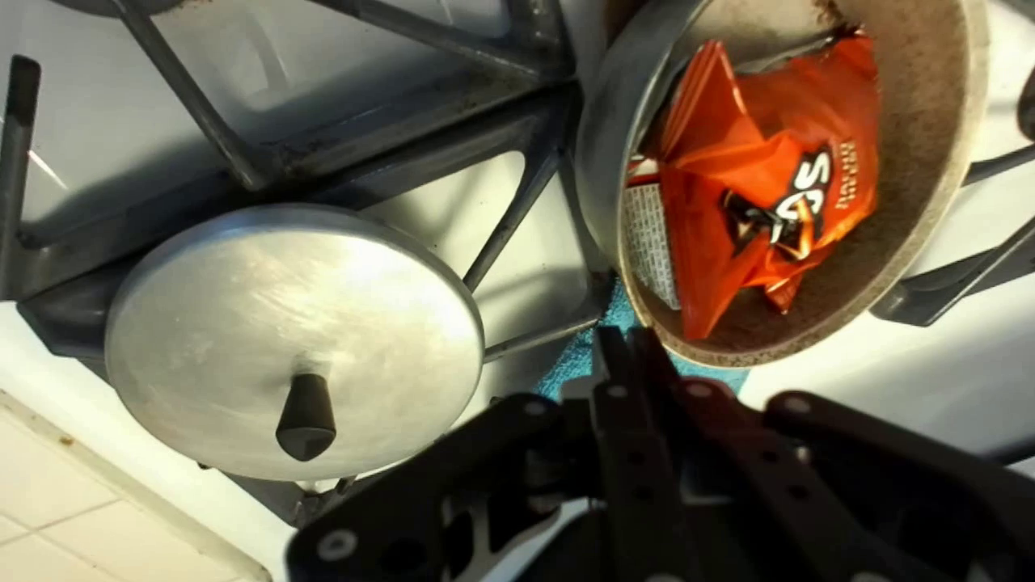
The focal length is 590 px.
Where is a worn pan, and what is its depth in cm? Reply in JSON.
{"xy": [958, 137], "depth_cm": 23.7}
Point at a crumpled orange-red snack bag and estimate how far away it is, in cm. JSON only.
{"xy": [837, 105], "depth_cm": 20.6}
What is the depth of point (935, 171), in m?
0.248
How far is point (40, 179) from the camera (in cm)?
24.9
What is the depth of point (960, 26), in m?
0.213
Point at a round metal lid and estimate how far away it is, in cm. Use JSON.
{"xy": [242, 323], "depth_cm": 23.5}
